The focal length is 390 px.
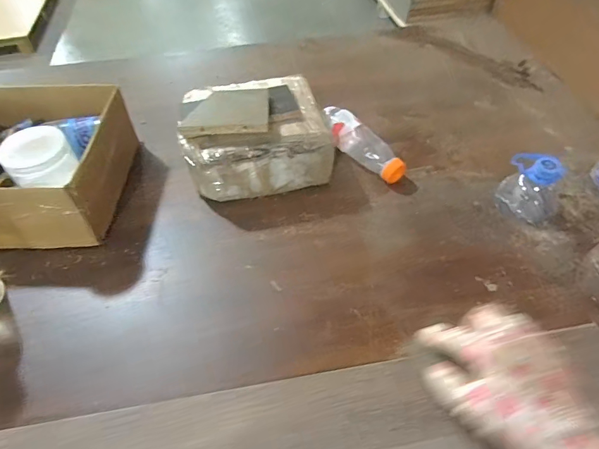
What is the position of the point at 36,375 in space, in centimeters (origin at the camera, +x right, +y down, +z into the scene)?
(-31.3, 17.9, 44.9)

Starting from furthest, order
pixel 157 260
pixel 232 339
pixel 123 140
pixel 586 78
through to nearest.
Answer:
pixel 586 78 → pixel 123 140 → pixel 157 260 → pixel 232 339

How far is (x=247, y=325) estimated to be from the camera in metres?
0.506

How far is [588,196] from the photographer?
63.5cm

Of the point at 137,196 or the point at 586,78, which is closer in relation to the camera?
the point at 137,196

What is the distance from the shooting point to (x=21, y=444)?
33.8 cm

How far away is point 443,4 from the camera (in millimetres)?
2250

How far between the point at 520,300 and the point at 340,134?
14.35 inches

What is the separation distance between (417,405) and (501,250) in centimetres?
30.8

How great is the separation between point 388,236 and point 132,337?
0.386m

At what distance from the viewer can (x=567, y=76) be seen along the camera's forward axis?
6.314 ft

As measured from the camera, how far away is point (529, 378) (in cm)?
29.8

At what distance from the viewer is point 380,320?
0.508 m

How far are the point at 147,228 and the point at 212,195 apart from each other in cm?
11.3

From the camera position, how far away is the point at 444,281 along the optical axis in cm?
55.0

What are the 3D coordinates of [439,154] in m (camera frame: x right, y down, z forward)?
(0.244, -0.123, 0.695)

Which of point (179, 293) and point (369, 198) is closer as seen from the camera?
point (179, 293)

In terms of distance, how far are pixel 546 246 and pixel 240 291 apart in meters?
0.447

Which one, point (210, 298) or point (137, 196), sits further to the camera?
point (137, 196)

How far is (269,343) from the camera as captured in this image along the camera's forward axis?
486 millimetres

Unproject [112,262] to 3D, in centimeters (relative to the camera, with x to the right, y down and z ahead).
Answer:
(-27.3, 5.6, 55.8)

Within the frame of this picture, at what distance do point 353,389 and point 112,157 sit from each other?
489mm

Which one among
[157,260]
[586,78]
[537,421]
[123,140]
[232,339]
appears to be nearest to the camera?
[537,421]
